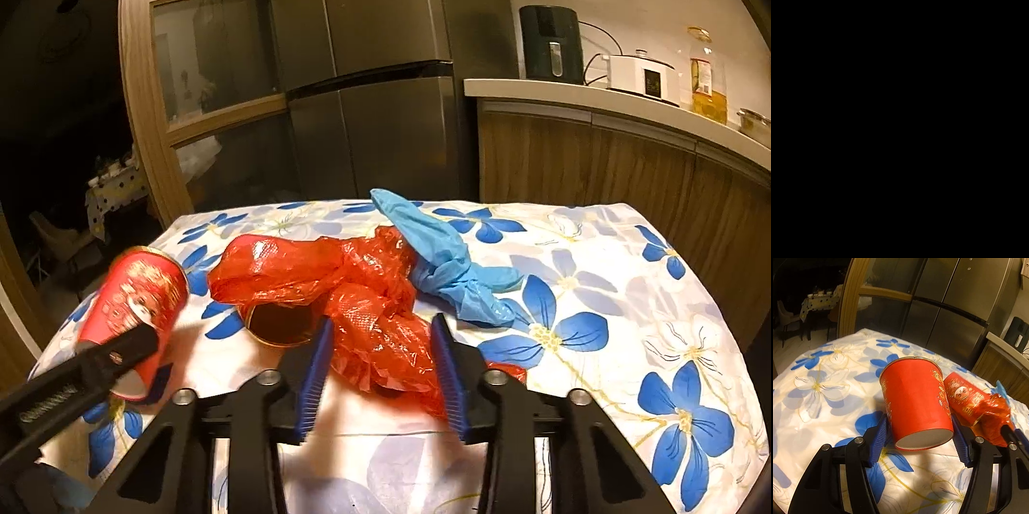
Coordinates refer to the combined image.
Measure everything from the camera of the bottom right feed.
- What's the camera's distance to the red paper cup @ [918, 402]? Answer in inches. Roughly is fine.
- 4in.
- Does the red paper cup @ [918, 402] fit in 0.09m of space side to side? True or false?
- True.
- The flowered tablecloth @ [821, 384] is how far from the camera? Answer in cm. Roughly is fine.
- 15cm.
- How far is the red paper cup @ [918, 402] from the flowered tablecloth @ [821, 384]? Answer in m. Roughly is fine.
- 0.16m.
